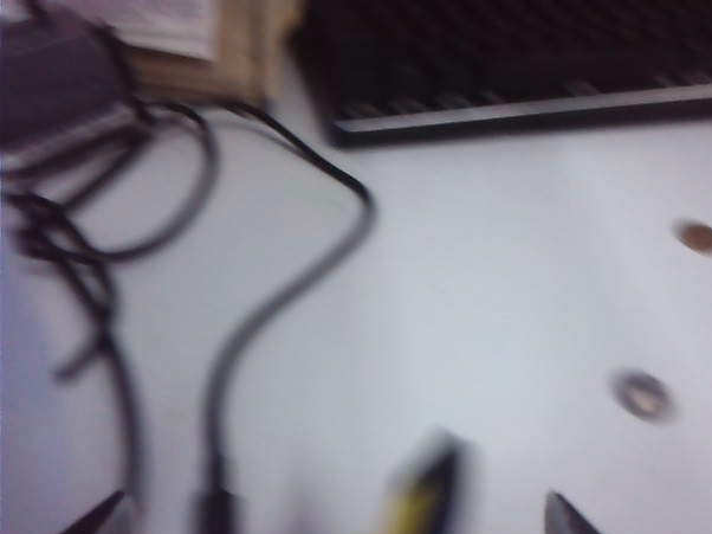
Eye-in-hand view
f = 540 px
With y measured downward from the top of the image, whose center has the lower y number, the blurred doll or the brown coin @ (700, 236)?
The brown coin.
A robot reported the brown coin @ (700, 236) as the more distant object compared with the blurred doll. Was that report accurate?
Yes.
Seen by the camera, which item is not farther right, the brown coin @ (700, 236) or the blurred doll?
The blurred doll.
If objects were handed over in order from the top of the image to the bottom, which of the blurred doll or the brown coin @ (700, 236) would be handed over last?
The blurred doll.
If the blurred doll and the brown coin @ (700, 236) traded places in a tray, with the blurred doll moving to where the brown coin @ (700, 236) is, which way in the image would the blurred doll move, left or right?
Right.
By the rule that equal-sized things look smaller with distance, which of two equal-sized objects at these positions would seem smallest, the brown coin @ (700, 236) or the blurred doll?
The brown coin.
